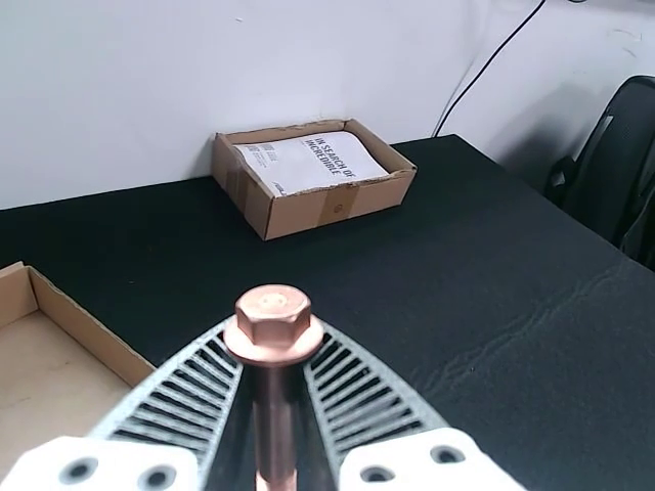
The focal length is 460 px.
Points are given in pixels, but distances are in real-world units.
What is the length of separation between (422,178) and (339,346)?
0.643 metres

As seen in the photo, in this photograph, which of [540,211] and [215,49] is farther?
[540,211]

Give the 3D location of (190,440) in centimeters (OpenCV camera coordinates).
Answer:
(-2.2, 3.5, 8.0)

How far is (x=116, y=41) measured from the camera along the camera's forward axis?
433mm

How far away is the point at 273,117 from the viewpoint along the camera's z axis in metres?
0.608

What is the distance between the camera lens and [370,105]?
0.703m

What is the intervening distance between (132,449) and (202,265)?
0.409 metres

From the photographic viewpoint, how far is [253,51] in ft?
1.730

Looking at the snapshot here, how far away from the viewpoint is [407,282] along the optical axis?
0.516 metres

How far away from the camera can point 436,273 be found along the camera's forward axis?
541 mm

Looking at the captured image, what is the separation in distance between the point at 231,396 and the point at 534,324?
50.0 centimetres

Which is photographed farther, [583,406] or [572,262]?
[572,262]

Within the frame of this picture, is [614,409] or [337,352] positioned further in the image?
[614,409]

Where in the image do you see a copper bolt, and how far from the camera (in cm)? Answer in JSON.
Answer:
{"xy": [273, 320], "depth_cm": 10.0}

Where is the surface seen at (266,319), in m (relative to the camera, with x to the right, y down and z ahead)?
(-0.011, 0.018, 0.100)

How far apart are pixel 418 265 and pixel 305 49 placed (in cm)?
29.4

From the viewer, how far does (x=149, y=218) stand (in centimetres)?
50.6

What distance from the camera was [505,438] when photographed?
390mm
